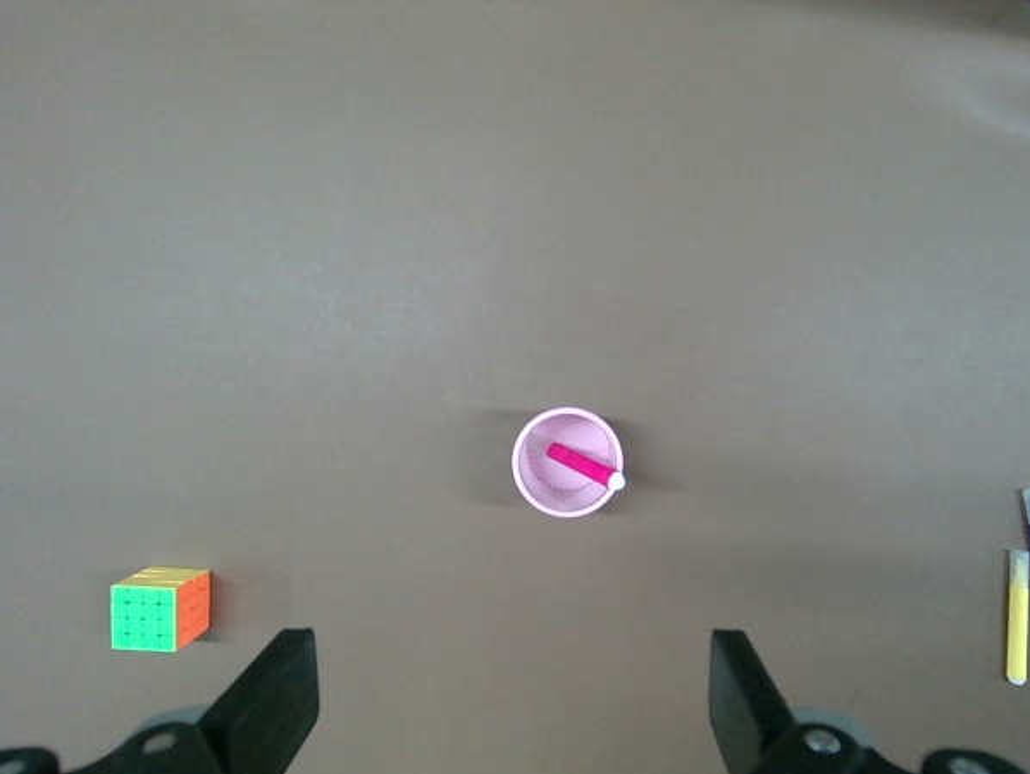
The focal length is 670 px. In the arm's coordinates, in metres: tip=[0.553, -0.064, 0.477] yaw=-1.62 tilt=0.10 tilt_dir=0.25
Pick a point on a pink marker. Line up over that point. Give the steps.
Pink marker: at (598, 473)
Spot straight below the gripper: (560, 492)
Gap right in the picture ≈ 0.033 m
Gap up in the picture ≈ 0.021 m
Picture right, in the arm's axes = (cos(yaw), sin(yaw)) = (cos(-1.62), sin(-1.62)) = (-0.049, -0.999)
Picture up, in the arm's axes = (-sin(yaw), cos(yaw)) = (0.999, -0.049)
Move = gap right × picture right + gap up × picture up = 0.033 × (-0.049, -0.999) + 0.021 × (0.999, -0.049) = (0.019, -0.034) m
Goal = tip + move = (0.553, -0.064) + (0.019, -0.034) = (0.572, -0.098) m
Distance to move = √(0.019² + (-0.034)²) = 0.039 m
Lined up before the move (within 0.02 m)? 0.039 ≥ 0.02, so no
